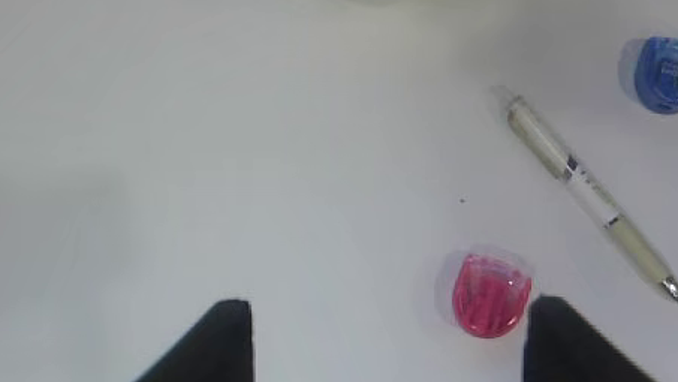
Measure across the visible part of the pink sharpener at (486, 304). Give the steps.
Actual size ≈ 4.3 cm
Endpoints: (476, 336), (502, 260)
Size in the image = √((502 - 476)² + (336 - 260)²) = 80 px
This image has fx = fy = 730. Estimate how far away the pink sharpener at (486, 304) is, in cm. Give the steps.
Depth = focal length · actual size / size in the image = 730 · 4.3 / 80 = 39.2 cm
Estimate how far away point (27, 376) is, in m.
0.392
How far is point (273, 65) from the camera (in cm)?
43.0
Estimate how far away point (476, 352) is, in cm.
38.8
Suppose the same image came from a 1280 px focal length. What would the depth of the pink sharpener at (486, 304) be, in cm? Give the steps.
Depth = focal length · actual size / size in the image = 1280 · 4.3 / 80 = 68.8 cm
